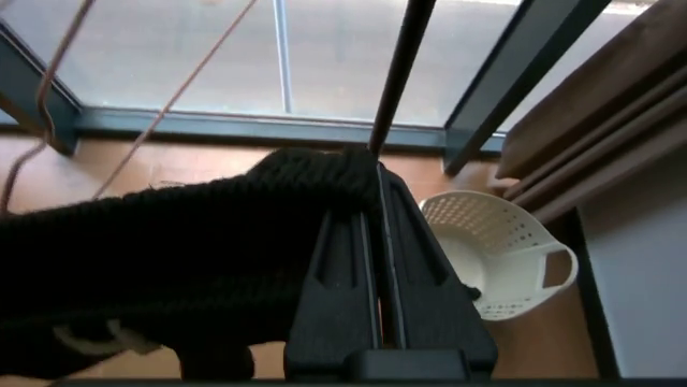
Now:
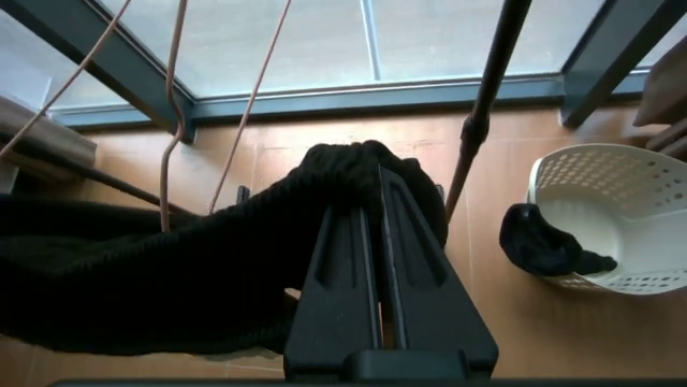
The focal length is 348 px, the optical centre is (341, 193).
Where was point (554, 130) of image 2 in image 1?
[437, 176]
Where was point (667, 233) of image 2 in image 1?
[515, 268]
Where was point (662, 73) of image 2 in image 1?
[515, 138]
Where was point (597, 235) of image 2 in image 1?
[467, 269]
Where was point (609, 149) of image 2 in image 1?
[476, 196]
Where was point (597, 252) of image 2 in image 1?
[467, 283]
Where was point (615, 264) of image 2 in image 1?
[479, 295]
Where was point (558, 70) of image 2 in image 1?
[442, 125]
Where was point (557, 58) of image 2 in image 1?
[441, 115]
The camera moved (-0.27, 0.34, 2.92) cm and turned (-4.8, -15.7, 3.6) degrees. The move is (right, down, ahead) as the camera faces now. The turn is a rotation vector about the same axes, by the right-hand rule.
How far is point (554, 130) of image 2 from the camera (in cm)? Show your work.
Match in image 1: (437, 176)
Lens distortion: small
With the camera's turn undone = (437, 176) rotated by (4.8, 15.7, -3.6) degrees = (550, 132)
Parallax in x = 550 − 554 = -4 px, too small to triangulate
Depth ≈ 126.6 cm
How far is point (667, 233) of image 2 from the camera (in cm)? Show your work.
Match in image 1: (515, 268)
Lens distortion: small
With the camera's turn undone = (515, 268) rotated by (4.8, 15.7, -3.6) degrees = (658, 234)
Parallax in x = 658 − 667 = -9 px, too small to triangulate
Depth ≈ 89.7 cm
